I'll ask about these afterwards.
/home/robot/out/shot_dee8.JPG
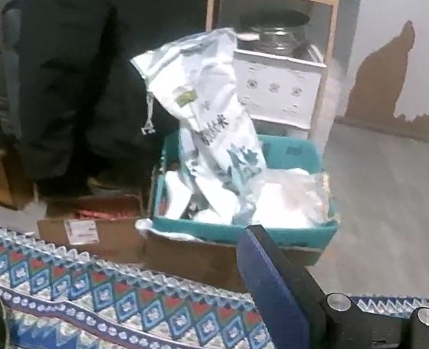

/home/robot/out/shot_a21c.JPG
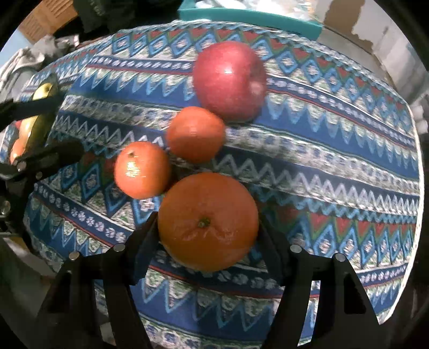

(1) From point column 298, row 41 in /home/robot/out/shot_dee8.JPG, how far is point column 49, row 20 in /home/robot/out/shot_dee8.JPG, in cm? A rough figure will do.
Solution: I'd say 60 centimeters.
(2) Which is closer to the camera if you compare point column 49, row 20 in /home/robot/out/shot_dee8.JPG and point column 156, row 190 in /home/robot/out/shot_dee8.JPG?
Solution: It looks like point column 49, row 20 in /home/robot/out/shot_dee8.JPG is nearer.
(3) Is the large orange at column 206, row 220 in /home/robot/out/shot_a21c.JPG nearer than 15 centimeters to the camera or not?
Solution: yes
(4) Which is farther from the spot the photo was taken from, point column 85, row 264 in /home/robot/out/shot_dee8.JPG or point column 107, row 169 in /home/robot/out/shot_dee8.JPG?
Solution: Point column 107, row 169 in /home/robot/out/shot_dee8.JPG, by depth.
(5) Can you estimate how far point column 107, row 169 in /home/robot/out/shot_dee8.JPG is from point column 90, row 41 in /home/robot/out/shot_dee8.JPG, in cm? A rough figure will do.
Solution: Straight line: 51 centimeters.
